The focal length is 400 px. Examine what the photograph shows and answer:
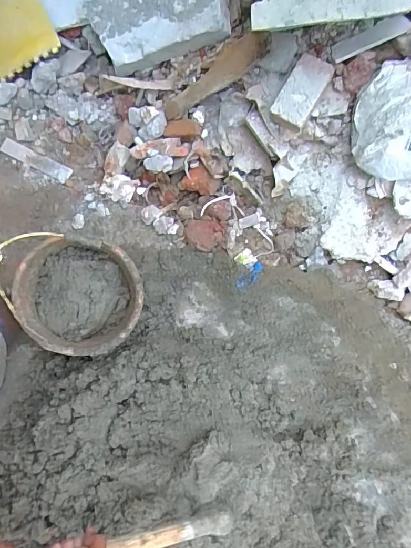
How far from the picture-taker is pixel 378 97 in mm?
840

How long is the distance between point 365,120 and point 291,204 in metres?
0.248

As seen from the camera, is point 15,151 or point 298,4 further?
point 15,151

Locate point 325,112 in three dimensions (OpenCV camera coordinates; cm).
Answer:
(27.4, -36.7, 92.3)

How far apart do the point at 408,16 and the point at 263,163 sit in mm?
408

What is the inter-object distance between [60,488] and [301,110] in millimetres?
956

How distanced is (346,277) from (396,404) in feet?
1.053

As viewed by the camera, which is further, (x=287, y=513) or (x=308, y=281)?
(x=308, y=281)

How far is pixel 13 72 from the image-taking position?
113.4cm

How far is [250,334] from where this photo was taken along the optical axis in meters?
1.063

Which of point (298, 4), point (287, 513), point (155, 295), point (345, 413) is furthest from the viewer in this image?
point (155, 295)

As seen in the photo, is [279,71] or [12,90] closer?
[279,71]

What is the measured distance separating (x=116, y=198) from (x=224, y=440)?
692 mm

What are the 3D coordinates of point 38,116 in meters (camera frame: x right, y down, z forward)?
(-0.476, -0.449, 1.155)

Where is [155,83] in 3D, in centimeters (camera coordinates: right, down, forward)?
(-13.1, -50.0, 106.4)

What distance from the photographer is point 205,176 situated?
106.1 cm

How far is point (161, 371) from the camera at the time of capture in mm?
940

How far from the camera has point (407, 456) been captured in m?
0.927

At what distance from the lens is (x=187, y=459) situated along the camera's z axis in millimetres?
899

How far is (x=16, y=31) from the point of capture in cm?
112.3

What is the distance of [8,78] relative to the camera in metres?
1.130

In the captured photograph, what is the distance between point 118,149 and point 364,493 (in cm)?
104.4

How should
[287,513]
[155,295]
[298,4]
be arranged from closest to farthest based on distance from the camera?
1. [298,4]
2. [287,513]
3. [155,295]
